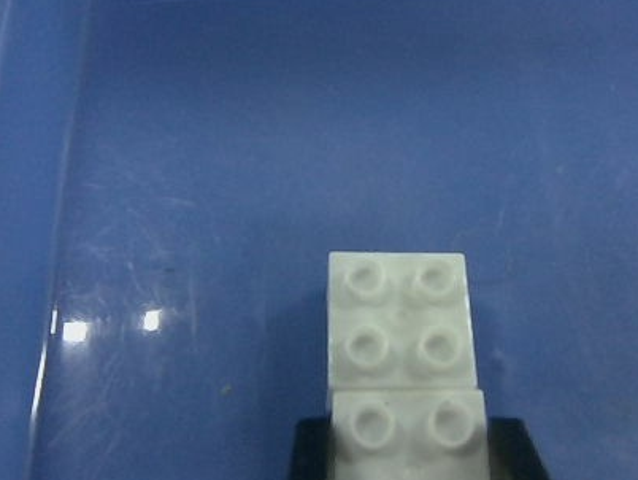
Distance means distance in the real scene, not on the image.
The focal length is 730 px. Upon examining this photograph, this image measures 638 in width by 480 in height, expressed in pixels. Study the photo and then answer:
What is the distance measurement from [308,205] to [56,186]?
6.8 cm

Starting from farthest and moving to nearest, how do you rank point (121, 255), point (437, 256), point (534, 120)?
1. point (534, 120)
2. point (121, 255)
3. point (437, 256)

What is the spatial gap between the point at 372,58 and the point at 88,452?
13.5cm

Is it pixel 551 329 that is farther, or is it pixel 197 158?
pixel 197 158

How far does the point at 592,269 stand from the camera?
19.2 centimetres

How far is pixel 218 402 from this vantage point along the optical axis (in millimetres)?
176

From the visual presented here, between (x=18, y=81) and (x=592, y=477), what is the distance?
0.566ft

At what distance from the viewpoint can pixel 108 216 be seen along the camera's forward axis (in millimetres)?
198

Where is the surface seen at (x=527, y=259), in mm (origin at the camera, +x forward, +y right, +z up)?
(193, 56, -5)

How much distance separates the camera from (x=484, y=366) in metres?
0.180

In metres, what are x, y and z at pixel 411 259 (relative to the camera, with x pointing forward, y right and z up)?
(0.170, 0.022, -0.005)

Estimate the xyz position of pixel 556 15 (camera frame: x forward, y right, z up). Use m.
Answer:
(0.234, 0.078, 0.074)

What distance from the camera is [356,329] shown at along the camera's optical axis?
0.161 metres

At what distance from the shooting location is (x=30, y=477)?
168 mm

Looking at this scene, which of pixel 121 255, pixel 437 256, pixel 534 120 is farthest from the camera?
pixel 534 120

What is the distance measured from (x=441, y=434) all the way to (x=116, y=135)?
0.123m

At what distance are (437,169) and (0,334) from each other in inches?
4.66

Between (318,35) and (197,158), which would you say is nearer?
(197,158)

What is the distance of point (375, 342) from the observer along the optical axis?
161 millimetres

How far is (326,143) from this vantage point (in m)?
0.210

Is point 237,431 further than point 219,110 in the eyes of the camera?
No

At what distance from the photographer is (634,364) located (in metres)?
0.180

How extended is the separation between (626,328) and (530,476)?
0.229 feet
